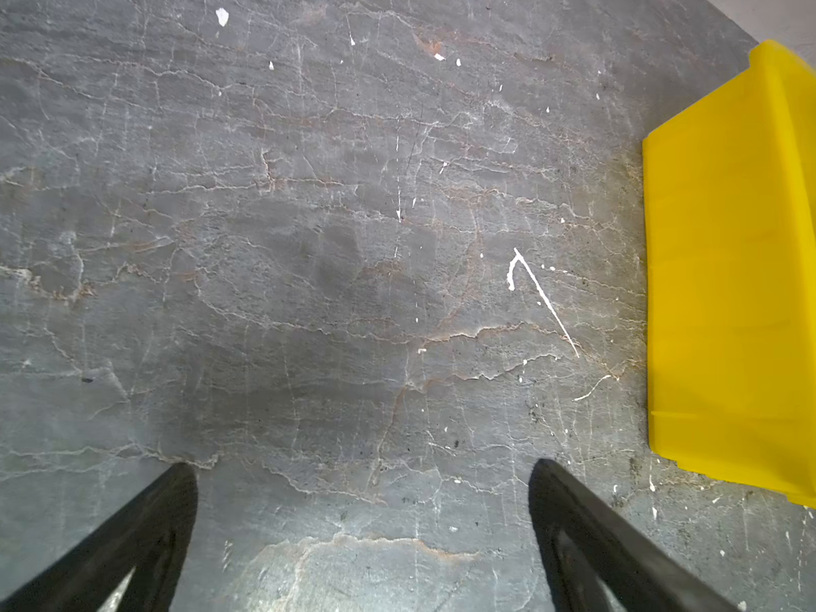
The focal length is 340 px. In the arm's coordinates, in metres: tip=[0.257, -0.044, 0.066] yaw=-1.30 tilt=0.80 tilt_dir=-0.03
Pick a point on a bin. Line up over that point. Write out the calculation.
Bin: at (751, 159)
Spot straight below the gripper: (320, 461)
Error right in the picture ≈ 0.227 m
Error up in the picture ≈ 0.144 m
Picture right, in the arm's axes = (cos(yaw), sin(yaw)) = (cos(-1.30), sin(-1.30)) = (0.267, -0.964)
Picture up, in the arm's axes = (-sin(yaw), cos(yaw)) = (0.964, 0.267)
Move = error right × picture right + error up × picture up = 0.227 × (0.267, -0.964) + 0.144 × (0.964, 0.267) = (0.199, -0.180) m
New position = tip + move = (0.257, -0.044) + (0.199, -0.180) = (0.456, -0.224) m
Distance to move = √(0.199² + (-0.180)²) = 0.268 m
Lined up before moving (within 0.02 m)? 0.268 ≥ 0.02, so no
